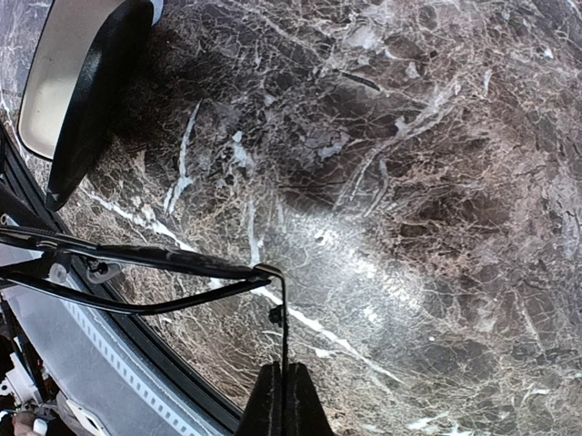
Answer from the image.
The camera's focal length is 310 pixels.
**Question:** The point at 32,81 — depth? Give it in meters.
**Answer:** Approx. 0.160m.

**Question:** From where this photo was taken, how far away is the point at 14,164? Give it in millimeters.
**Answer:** Approx. 313mm.

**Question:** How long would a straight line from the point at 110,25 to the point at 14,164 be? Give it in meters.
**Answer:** Approx. 0.354m.

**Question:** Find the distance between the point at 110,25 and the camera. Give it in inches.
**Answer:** Approx. 4.3in.

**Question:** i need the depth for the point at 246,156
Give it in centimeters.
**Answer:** Approx. 15.1cm.

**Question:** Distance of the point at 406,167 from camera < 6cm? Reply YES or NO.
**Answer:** NO.

